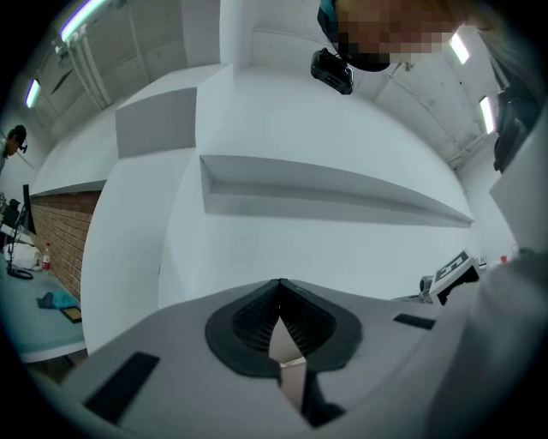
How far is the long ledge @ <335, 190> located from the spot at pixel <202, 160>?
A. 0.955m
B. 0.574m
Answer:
B
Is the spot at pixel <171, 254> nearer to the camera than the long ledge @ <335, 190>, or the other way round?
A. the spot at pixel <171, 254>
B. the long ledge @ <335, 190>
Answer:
A
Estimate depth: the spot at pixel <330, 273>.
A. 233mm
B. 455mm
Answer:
B
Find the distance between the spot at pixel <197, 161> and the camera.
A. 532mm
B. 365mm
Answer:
B
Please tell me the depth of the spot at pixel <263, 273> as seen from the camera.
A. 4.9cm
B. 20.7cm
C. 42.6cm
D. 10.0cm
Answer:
C
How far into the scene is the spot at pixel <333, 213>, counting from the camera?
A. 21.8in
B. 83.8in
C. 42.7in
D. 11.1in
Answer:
A
